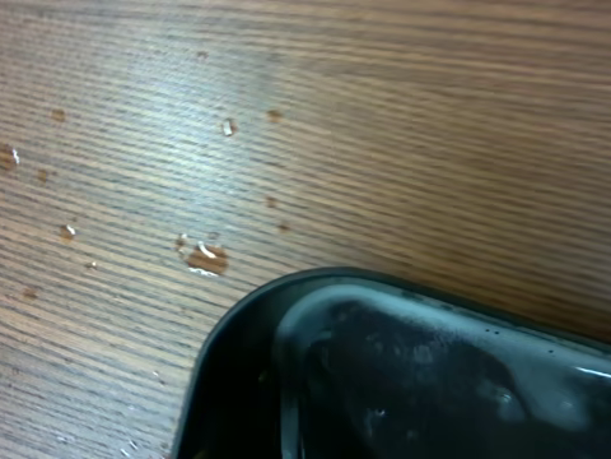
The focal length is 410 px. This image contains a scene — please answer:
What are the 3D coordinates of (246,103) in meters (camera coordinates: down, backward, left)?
(-0.034, -0.112, 0.016)

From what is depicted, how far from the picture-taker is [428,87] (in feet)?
0.346

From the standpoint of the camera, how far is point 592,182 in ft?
0.329

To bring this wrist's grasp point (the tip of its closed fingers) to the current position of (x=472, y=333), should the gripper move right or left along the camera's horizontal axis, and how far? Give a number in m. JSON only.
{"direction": "right", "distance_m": 0.044}

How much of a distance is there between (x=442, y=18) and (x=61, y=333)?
13.8cm

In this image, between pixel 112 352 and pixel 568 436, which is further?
pixel 112 352

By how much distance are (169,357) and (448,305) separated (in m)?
0.077

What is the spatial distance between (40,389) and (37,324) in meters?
0.020

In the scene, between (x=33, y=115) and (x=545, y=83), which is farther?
(x=33, y=115)

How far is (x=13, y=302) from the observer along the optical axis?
12.3cm

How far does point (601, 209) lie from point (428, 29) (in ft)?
0.199

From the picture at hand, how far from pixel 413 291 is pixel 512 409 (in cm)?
3.5

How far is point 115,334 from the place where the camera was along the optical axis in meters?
0.118

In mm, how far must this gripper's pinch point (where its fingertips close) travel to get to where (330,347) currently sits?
14

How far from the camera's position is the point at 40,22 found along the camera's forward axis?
122 mm

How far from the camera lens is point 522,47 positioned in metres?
0.102

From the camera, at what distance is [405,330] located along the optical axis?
0.101 m

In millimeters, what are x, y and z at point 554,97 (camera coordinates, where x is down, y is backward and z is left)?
(-32, -101, -60)

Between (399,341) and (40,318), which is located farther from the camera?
(40,318)

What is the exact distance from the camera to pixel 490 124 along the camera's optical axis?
0.340ft

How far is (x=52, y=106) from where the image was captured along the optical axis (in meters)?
0.121

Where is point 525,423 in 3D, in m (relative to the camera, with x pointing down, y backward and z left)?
(0.046, -0.098, -0.052)

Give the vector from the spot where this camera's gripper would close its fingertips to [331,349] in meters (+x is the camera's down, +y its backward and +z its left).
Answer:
(-0.004, -0.009, -0.011)

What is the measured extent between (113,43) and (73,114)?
24mm
